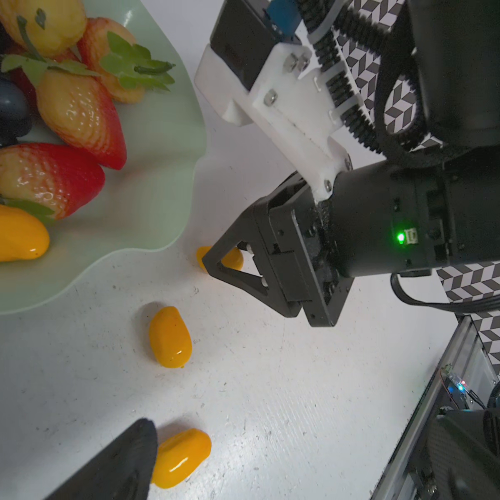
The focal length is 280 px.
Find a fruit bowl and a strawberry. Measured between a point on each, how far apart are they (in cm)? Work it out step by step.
Fruit bowl: pixel (138, 214), depth ~ 16.6 cm
Strawberry: pixel (54, 176), depth ~ 14.9 cm
Difference in the image plane ~ 4.0 cm
Depth difference = 16.6 - 14.9 = 1.7 cm
Straight-line distance = sqrt(difference in the image plane**2 + depth difference**2) = sqrt(4.0**2 + 1.7**2) = 4.3 cm
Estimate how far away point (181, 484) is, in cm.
17.9
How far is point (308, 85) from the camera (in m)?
0.133
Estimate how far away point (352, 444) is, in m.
0.288
